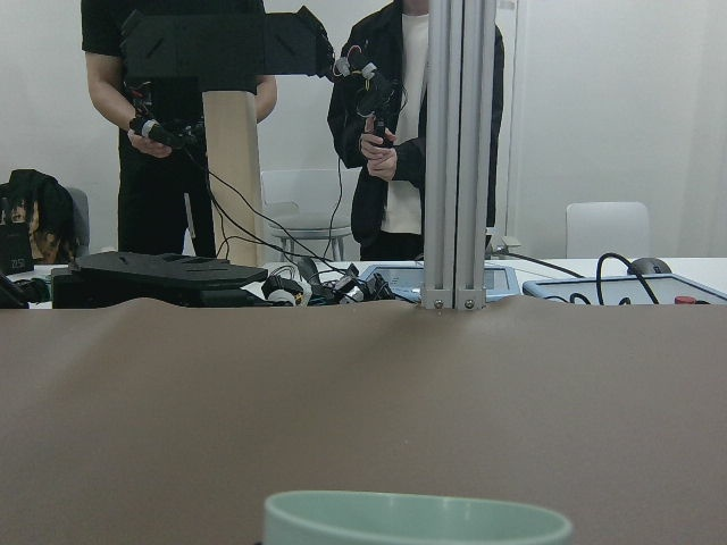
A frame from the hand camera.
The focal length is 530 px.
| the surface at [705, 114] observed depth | 2.31 metres. |
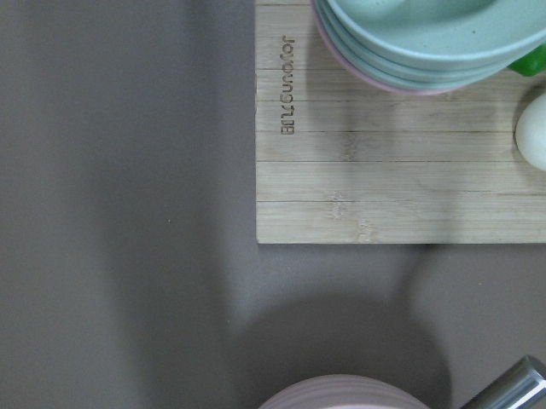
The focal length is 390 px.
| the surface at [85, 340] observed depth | 0.33 metres. |
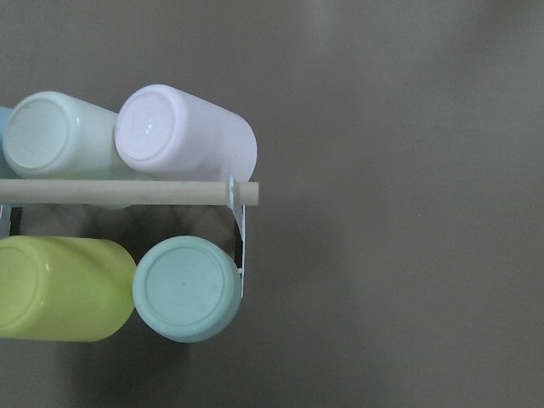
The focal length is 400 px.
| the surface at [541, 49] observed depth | 0.45 metres. |
